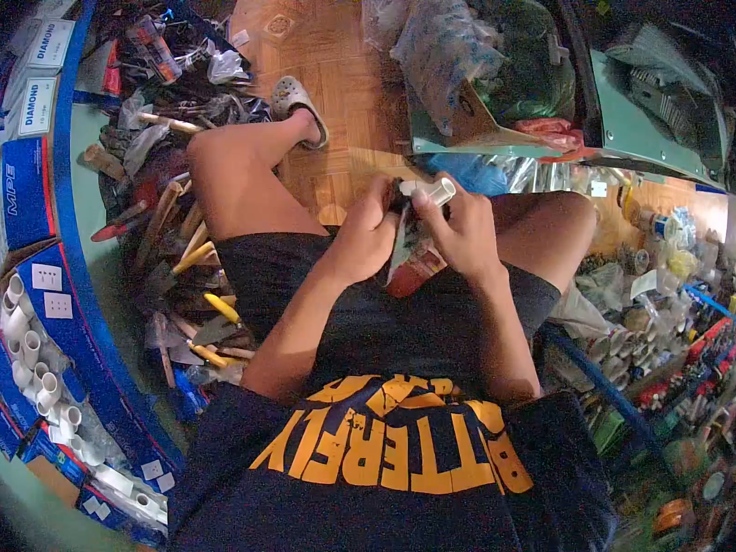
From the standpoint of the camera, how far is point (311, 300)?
29.7 centimetres

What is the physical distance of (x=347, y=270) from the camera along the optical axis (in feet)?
0.940

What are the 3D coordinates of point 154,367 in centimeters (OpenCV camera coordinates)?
(-65.2, 27.4, 64.8)

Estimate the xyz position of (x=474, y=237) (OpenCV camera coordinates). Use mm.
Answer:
(110, -40, 278)

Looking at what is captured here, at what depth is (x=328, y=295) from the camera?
30.5 centimetres

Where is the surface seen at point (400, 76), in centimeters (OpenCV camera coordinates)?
(9.9, -63.9, 74.1)

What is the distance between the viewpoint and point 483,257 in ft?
0.941

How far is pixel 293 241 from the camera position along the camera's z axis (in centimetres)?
38.6

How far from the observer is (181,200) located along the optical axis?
63.6 cm

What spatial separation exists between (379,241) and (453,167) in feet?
2.058

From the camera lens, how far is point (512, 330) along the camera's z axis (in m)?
0.327

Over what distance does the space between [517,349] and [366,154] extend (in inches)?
28.83

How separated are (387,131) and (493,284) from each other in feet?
2.267

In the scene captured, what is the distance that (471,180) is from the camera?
778 millimetres

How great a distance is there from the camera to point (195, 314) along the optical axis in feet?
2.395
